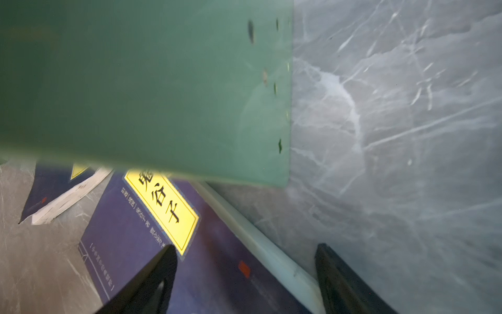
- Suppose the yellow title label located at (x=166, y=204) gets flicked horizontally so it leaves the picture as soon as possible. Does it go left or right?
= left
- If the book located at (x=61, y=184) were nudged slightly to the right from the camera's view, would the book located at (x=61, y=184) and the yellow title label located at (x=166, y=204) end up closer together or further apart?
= closer together
